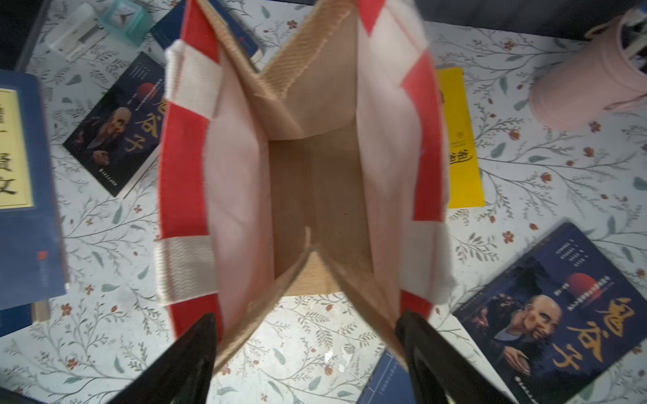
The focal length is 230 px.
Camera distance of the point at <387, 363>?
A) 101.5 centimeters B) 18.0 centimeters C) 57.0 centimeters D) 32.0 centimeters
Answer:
D
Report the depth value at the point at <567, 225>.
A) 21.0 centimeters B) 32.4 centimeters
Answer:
B
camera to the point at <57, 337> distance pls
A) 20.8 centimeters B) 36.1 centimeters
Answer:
B
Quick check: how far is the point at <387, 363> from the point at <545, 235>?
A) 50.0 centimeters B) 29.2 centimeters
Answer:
B
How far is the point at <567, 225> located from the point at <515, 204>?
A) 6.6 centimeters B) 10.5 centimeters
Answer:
A
